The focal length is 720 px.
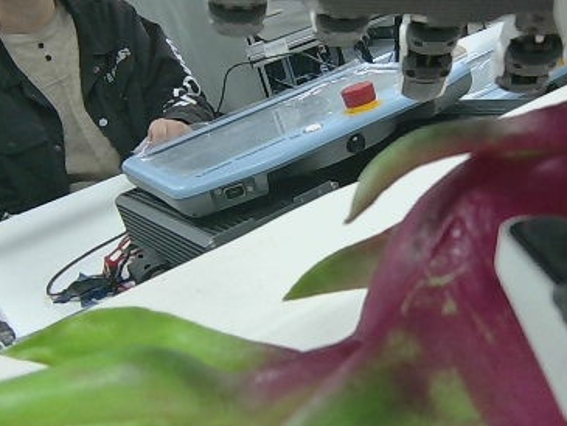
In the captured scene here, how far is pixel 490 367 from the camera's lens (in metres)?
0.123

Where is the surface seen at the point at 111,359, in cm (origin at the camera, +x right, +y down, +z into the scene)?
(-3.5, 3.0, 15.4)

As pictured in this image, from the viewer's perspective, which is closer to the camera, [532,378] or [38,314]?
[532,378]

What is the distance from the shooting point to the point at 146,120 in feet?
4.558

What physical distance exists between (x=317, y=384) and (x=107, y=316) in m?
0.063

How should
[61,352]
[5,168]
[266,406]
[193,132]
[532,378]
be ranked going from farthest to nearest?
[5,168] → [193,132] → [61,352] → [266,406] → [532,378]

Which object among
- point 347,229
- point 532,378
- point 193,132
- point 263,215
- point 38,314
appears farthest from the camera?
point 193,132

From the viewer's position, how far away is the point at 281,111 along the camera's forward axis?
28.24 inches

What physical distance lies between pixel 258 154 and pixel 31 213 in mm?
581

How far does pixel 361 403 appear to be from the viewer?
0.128 meters

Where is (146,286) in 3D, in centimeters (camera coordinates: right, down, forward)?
(-7.9, 4.3, 42.9)

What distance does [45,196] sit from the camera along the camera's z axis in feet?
4.522

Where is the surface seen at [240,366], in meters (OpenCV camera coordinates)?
(-0.009, 0.033, 0.158)

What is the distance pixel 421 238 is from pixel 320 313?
7.84 inches

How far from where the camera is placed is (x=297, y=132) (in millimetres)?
600

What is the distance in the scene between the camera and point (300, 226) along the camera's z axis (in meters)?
0.442

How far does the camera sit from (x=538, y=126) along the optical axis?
140 mm

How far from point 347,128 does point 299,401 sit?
445 millimetres

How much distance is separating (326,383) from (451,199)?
42mm

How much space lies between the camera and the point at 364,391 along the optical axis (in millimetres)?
129

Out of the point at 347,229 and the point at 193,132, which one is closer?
the point at 347,229

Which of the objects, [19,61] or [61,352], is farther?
[19,61]

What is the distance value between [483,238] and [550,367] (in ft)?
0.113
